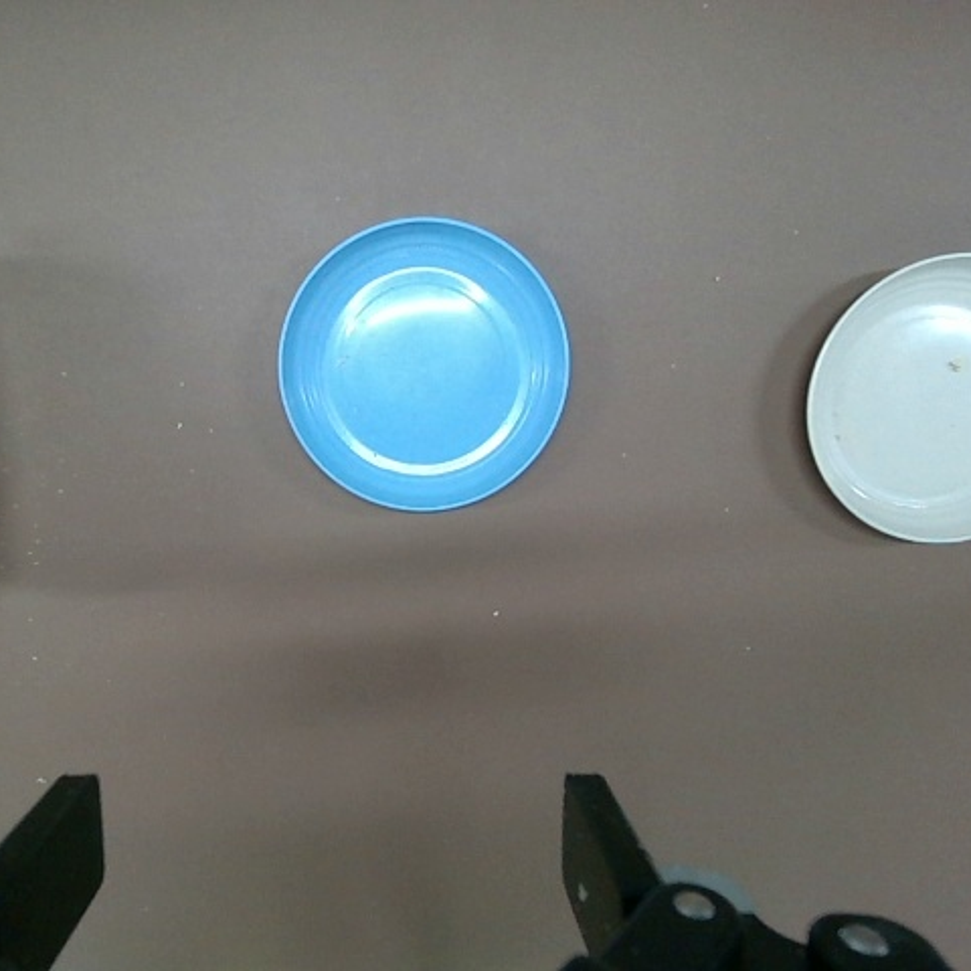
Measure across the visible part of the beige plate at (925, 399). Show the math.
Real span ≈ 19.1 cm
Edge pixels: (915, 263), (915, 541)
Span in pixels = 541 - 263 = 278 px
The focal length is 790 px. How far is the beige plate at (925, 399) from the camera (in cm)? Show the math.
Distance = focal length × real span / span in pixels = 790 × 19.1 / 278 = 54.3 cm
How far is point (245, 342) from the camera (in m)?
0.559
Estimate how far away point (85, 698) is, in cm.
60.4
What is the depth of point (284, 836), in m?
0.619
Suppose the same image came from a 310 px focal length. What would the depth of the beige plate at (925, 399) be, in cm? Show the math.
Distance = focal length × real span / span in pixels = 310 × 19.1 / 278 = 21.3 cm
